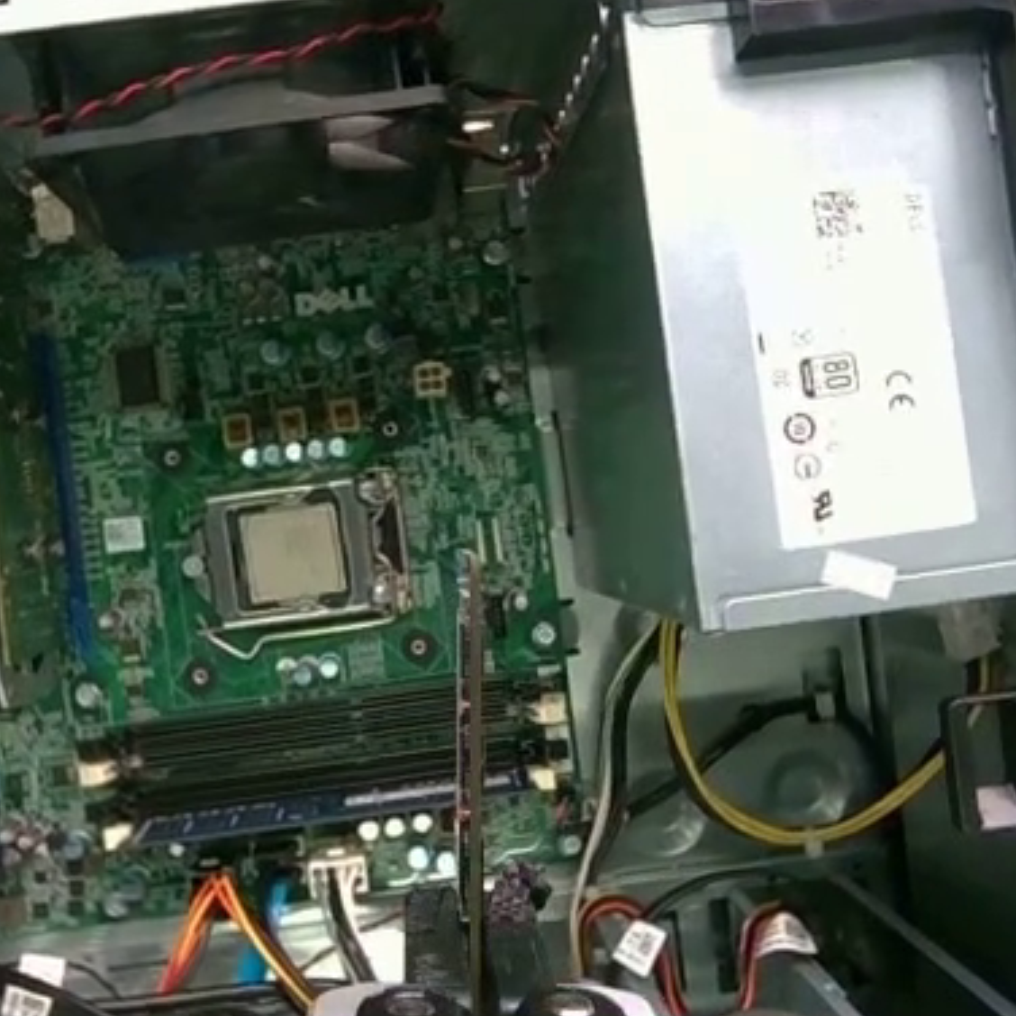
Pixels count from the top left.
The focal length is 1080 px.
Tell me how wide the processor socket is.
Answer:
1.7 inches
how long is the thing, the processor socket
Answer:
2.6 inches
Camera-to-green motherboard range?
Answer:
14.4 inches
